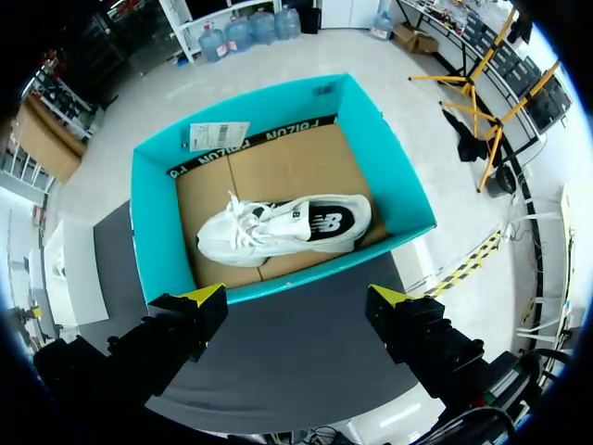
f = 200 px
- Where along the depth axis is the spot at pixel (x=404, y=94), counting from the camera?
- Around 1.36 m
- Where along the depth axis is the spot at pixel (x=458, y=284), counting from the camera?
- Around 1.03 m
- Where along the depth axis is the spot at pixel (x=200, y=74), counting from the camera?
- Around 1.50 m
- Where along the depth axis is the spot at pixel (x=448, y=120), counting from the camera?
- Around 1.30 m
- Where along the depth axis is the spot at pixel (x=136, y=171), counting from the camera?
- Around 0.24 m
- Where along the depth axis is the spot at pixel (x=191, y=298), counting from the camera?
- Around 0.08 m
